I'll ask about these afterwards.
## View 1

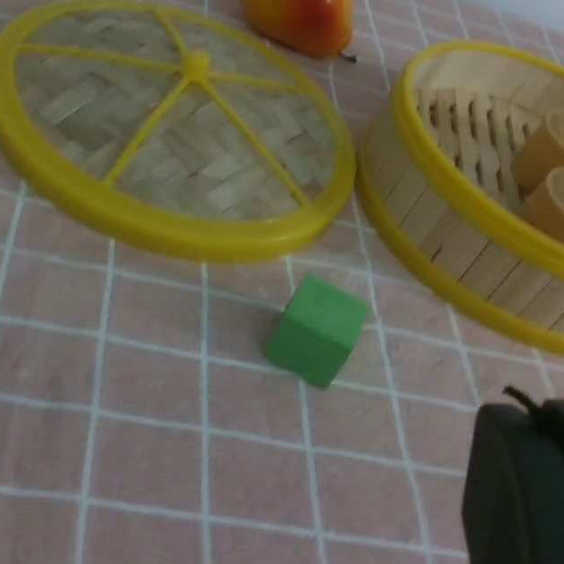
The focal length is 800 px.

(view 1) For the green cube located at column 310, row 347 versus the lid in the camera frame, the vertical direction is down.
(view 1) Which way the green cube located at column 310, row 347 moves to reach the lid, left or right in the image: left.
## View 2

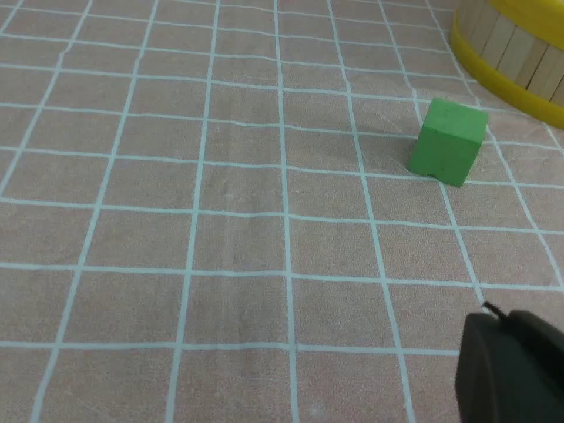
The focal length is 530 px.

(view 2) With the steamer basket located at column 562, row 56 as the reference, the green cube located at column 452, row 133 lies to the left in the picture.
